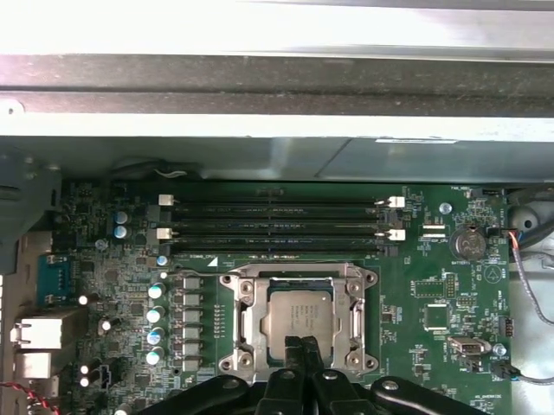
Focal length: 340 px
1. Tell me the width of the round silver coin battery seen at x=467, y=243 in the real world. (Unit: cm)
2.3 centimeters
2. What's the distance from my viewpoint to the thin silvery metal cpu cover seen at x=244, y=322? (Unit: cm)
21.8 centimeters
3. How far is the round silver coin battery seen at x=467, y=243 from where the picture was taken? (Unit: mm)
225 millimeters
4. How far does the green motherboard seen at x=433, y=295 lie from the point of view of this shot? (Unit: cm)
22.8 centimeters
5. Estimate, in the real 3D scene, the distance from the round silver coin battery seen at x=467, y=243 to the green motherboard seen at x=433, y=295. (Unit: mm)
41 millimeters
